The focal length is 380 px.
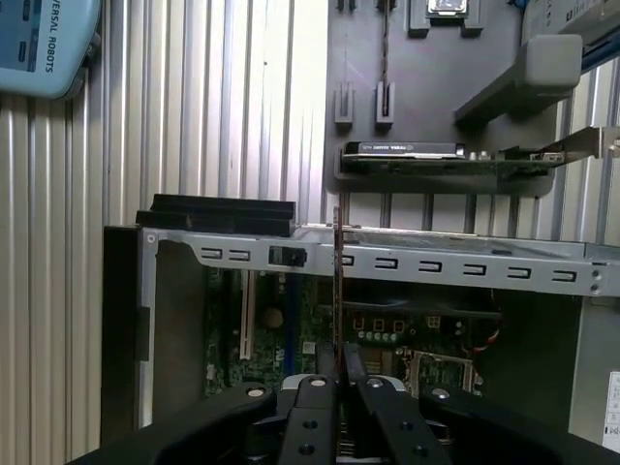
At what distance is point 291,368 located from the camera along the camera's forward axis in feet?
1.19

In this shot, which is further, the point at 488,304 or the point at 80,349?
the point at 80,349

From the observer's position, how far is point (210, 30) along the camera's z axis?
35.9 centimetres

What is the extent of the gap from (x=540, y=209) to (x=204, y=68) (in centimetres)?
34.1

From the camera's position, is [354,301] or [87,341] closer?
[354,301]

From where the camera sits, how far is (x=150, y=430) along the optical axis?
0.09m

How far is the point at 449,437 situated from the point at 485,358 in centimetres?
25.7

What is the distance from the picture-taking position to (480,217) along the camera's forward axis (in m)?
0.36

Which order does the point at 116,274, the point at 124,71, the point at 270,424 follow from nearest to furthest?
the point at 270,424
the point at 116,274
the point at 124,71

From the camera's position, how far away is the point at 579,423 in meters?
0.21

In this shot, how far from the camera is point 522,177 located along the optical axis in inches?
12.52

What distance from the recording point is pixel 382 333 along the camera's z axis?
1.166 feet

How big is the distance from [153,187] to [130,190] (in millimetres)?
24

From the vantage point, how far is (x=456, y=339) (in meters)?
0.35

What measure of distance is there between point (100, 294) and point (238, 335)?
152 mm

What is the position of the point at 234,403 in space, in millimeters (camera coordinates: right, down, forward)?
(-20, 44, 101)

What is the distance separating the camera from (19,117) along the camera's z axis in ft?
1.25

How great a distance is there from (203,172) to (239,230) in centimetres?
17.5

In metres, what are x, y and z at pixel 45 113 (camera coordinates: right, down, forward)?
(-0.265, -0.122, 0.377)

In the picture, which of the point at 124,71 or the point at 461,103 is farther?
the point at 124,71

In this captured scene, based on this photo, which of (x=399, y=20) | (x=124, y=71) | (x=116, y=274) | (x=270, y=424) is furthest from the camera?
(x=124, y=71)

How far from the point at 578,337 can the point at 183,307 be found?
0.910 ft

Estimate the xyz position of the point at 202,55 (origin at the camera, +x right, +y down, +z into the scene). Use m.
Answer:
(-0.102, -0.172, 0.361)
